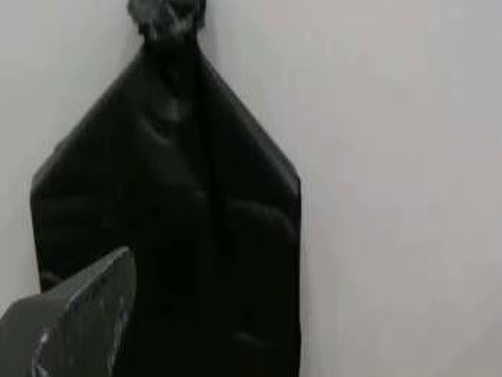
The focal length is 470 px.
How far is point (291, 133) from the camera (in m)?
0.544
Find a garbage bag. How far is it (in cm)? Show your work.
Location: (169, 172)
Endpoints: (32, 211), (300, 211)
Apparent size = 300 - 32 = 268 px
Actual size: about 28.9 cm
Distance = focal length * actual size / apparent size = 470 * 28.9 / 268 = 50.7 cm
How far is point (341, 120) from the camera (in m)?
0.541
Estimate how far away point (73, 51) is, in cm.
52.6
